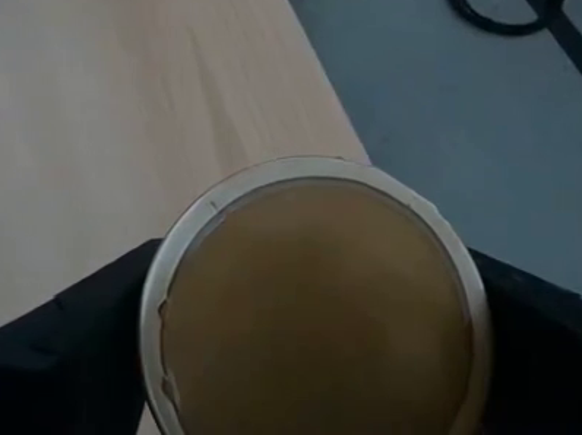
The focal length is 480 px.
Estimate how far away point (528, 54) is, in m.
1.285
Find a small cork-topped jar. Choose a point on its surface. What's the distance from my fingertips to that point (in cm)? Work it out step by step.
Where the fingertips would meet: pixel (300, 252), depth ≈ 10.9 cm
Small cork-topped jar: pixel (316, 324), depth ≈ 8.0 cm
Ahead = object depth − fingertip depth = 8.0 − 10.9 = -2.9 cm
Right of the fingertips ≈ 0.0 cm
Down from the fingertips ≈ 0.7 cm
Total distance = √(ahead² + right² + down²) = √((-2.9)² + 0.0² + 0.7²) = 3.0 cm
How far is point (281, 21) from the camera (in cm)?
22.9
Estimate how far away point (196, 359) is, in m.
0.078
